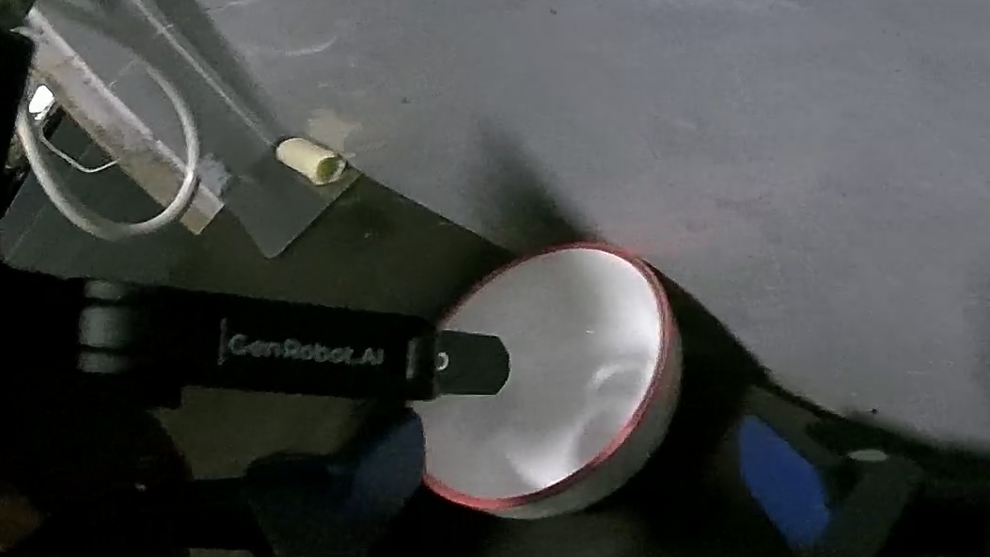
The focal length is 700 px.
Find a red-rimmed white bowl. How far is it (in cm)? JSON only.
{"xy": [584, 324], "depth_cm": 17.1}
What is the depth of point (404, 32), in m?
0.17
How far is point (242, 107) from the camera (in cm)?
64.9
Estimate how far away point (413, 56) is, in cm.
17.7
